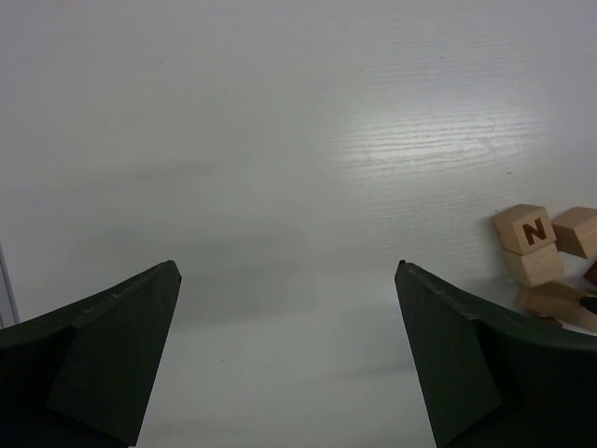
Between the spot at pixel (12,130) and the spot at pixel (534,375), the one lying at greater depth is the spot at pixel (12,130).
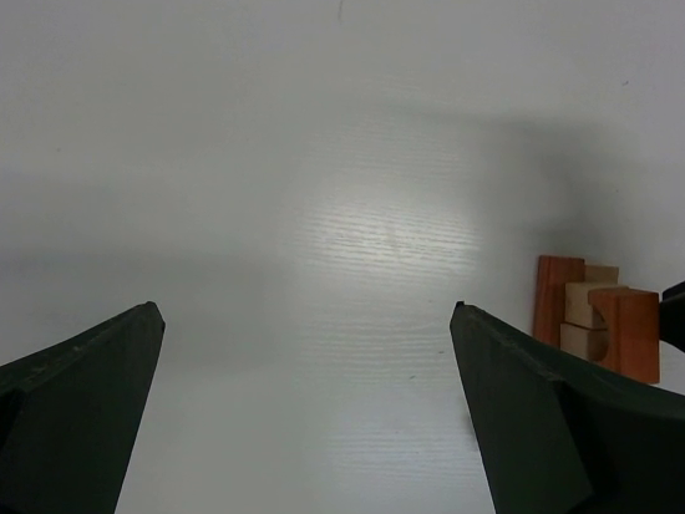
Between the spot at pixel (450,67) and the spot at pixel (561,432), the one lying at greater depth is the spot at pixel (450,67).
